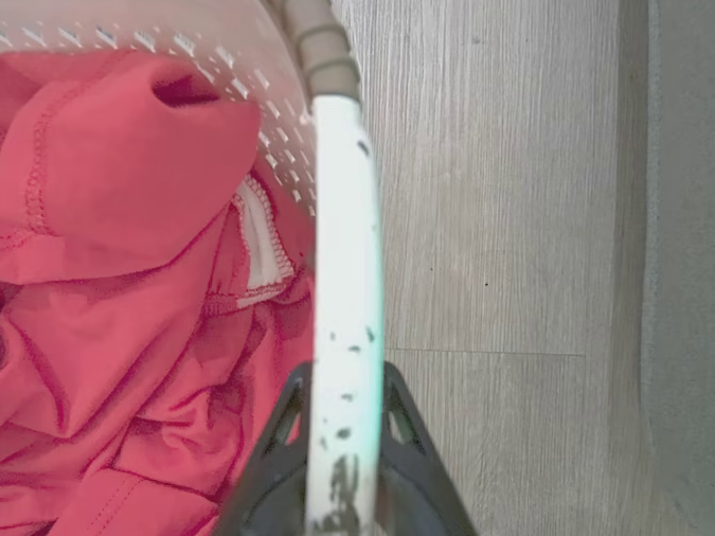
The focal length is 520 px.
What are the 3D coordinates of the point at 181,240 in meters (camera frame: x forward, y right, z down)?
(0.171, -0.058, -0.009)

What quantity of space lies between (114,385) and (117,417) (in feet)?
0.04

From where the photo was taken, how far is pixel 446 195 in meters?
0.46

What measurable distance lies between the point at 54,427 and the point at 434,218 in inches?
13.67

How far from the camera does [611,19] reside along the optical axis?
17.84 inches

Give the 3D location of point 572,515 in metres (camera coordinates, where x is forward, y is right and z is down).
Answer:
(0.427, 0.177, 0.204)

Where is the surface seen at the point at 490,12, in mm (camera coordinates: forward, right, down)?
(469, 117, -224)

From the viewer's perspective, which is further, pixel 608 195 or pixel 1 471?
pixel 608 195

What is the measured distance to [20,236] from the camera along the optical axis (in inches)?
6.27

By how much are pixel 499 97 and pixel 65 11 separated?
37.8 centimetres

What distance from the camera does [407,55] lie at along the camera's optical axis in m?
0.47

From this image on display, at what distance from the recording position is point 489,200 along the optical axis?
1.492 ft

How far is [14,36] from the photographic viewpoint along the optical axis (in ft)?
0.55

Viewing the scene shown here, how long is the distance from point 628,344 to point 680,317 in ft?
0.59

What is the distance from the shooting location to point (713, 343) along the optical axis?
0.24 metres

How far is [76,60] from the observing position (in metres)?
0.17

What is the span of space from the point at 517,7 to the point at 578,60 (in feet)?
0.23

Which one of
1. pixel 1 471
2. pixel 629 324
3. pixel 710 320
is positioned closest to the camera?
pixel 1 471

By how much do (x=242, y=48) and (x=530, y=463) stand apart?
403mm

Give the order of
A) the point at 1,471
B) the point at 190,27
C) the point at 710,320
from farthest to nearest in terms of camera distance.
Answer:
the point at 710,320 → the point at 1,471 → the point at 190,27

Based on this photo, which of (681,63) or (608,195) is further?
(608,195)

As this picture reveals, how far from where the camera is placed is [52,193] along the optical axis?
147 mm

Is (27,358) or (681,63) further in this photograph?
(681,63)
